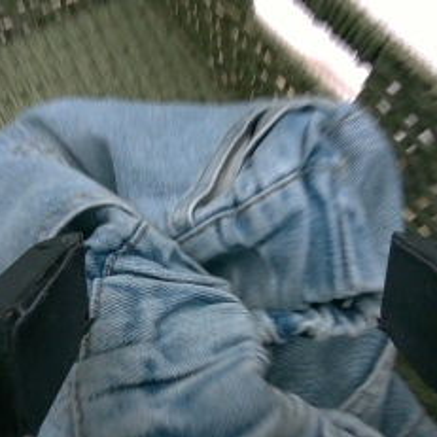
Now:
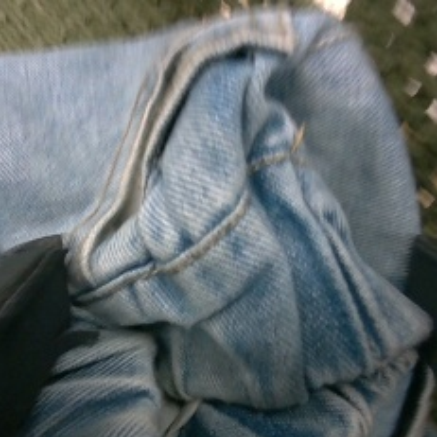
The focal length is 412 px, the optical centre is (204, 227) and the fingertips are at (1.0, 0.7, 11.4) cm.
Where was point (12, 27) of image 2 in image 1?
[124, 90]
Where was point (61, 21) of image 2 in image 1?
[158, 92]
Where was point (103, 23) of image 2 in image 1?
[187, 96]
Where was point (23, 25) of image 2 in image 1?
[132, 90]
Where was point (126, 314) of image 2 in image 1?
[209, 245]
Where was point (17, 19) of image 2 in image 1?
[129, 86]
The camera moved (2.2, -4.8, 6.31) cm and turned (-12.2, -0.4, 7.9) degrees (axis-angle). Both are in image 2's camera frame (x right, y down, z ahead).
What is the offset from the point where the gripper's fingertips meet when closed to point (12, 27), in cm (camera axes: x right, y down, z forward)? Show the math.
In image 1: (124, 90)
Lens distortion: small
Without the rotation = (124, 90) rotated by (12.2, 0.4, -7.9) degrees = (93, -2)
Disparity in x = 93 - 12 = 81 px
Pixels from centre = 93 - 204 = -111 px
Depth = (focal length × move right - pixels from centre × move ahead) / disparity = (412 × 2.2 - (-111) × 6.31) / 81 = (906.4 - (-700.41)) / 81 = 1606.81 / 81 = 19.8 cm
Right of the camera ≈ -9.4 cm
Down from the camera ≈ -9.8 cm
From the fingertips = (right, down, depth) - fingertips = (-9.4, -9.8, 19.8) - (1.0, 0.7, 11.4) = (-10.4, -10.5, 8.4) cm
Between the fingers? no
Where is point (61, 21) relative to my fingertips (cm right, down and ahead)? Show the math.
In image 1: (158, 92)
Lens distortion: small
Without the rotation = (158, 92) rotated by (12.2, 0.4, -7.9) degrees = (130, -5)
Disparity in x = 130 - 61 = 69 px
Pixels from centre = 130 - 204 = -74 px
Depth = (focal length × move right - pixels from centre × move ahead) / disparity = (412 × 2.2 - (-74) × 6.31) / 69 = (906.4 - (-466.94)) / 69 = 1373.34 / 69 = 19.9 cm
Right of the camera = (x - centre x) × depth / focal length = (61 - 204) × 19.9 / 412 = -6.9 cm
Down from the camera = (y - centre y) × depth / focal length = (21 - 227) × 19.9 / 412 = -9.9 cm
From the fingertips = (right, down, depth) - fingertips = (-6.9, -9.9, 19.9) - (1.0, 0.7, 11.4) = (-7.9, -10.6, 8.5) cm
Between the fingers? no
